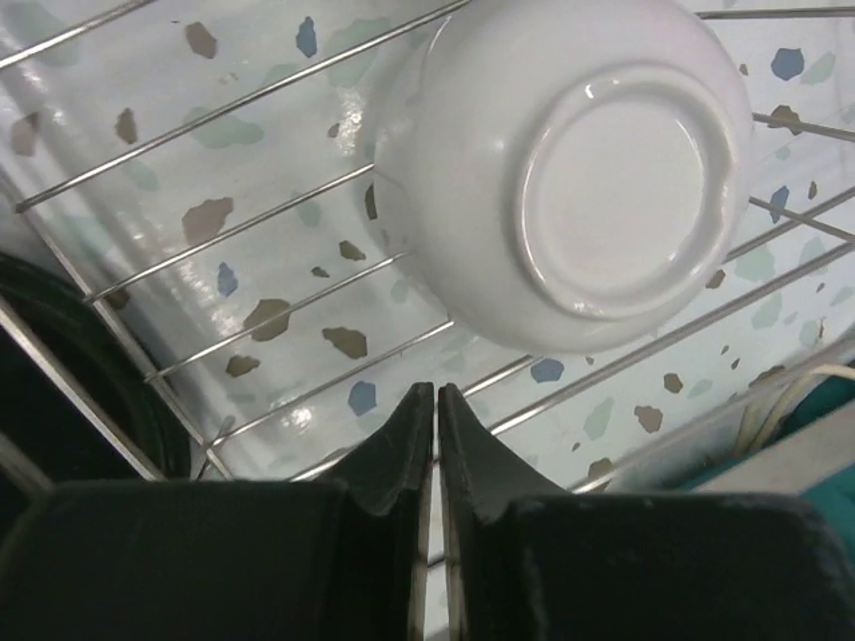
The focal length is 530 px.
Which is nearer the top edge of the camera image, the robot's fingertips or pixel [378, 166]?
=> Pixel [378, 166] is closer to the top edge than the robot's fingertips.
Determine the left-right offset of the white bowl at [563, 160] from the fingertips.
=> 1.2 inches to the right, roughly.
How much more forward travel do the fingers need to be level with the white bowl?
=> About 1.0 inches along the axis.
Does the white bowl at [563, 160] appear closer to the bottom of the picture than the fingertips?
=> No.
